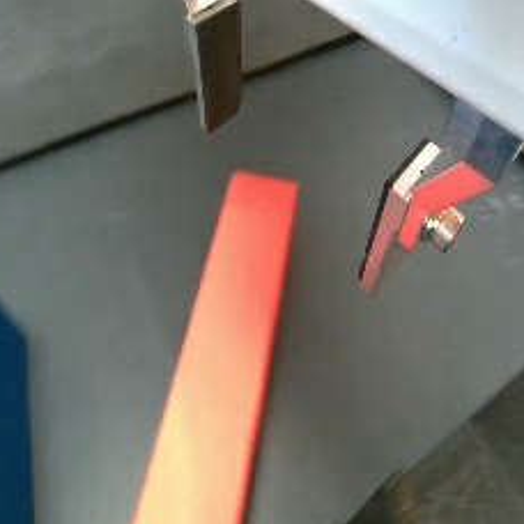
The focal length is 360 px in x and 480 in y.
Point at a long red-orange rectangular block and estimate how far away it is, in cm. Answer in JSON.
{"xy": [194, 492], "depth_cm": 13.8}
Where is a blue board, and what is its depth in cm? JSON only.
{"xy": [5, 428], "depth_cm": 15.2}
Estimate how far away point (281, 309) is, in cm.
20.6
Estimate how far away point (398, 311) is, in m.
0.206
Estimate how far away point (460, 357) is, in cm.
19.3
